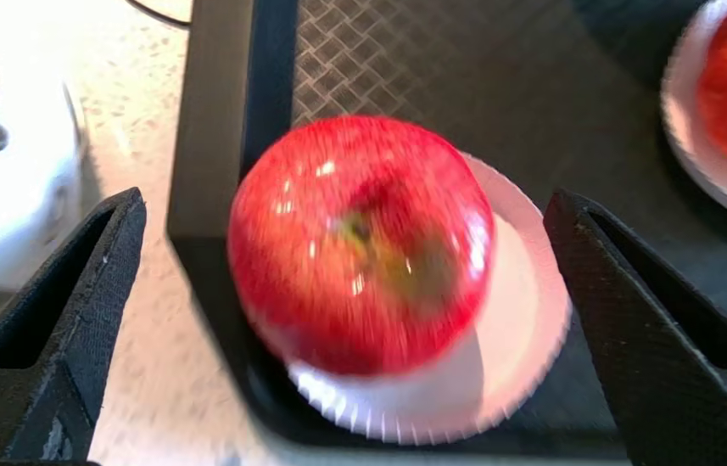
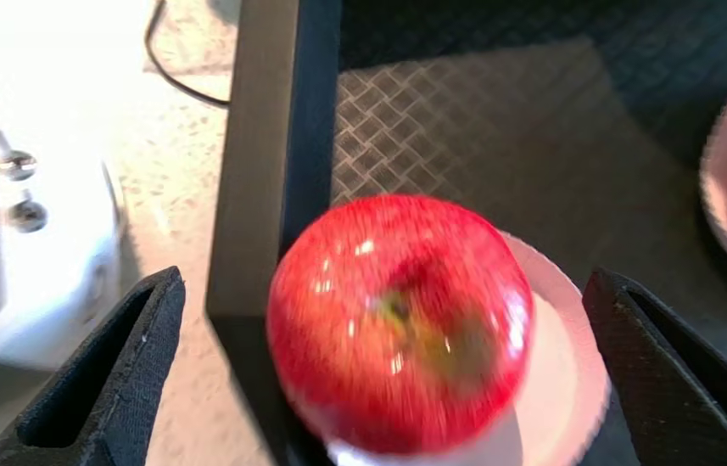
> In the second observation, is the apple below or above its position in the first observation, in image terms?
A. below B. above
A.
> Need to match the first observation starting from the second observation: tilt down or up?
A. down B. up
A.
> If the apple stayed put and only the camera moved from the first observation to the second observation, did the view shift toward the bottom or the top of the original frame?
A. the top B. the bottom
A.
